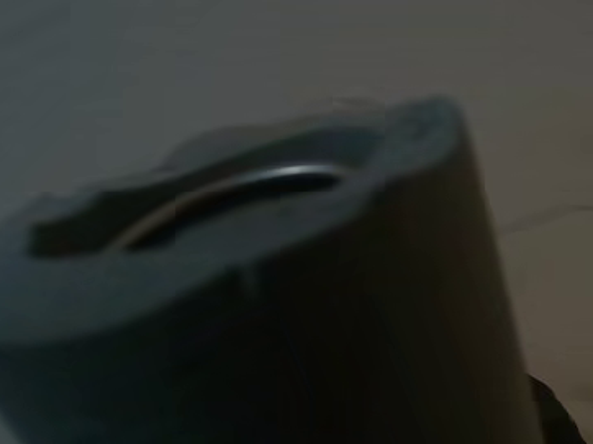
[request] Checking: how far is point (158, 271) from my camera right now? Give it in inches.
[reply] It's about 2.7 inches away.
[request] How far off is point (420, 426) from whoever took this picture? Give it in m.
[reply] The camera is 0.067 meters from point (420, 426).
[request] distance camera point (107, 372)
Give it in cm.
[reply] It's 6.3 centimeters away.
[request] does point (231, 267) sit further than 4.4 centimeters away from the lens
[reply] Yes
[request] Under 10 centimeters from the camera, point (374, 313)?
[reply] Yes
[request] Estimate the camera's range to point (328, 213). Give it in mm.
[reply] 73 millimeters from the camera.
